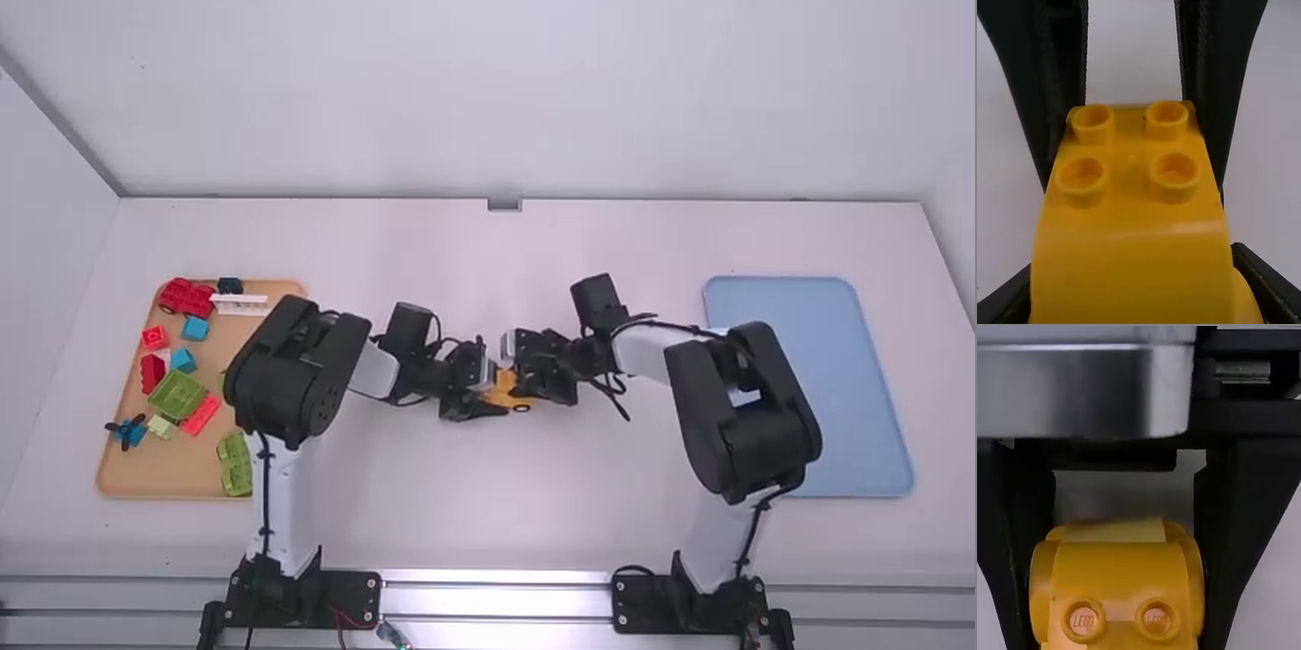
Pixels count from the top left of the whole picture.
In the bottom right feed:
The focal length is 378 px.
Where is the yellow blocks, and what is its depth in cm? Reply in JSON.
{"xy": [1120, 639], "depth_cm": 8.5}
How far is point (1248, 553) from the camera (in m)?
0.100
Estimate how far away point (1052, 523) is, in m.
0.159
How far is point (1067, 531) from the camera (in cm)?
11.1
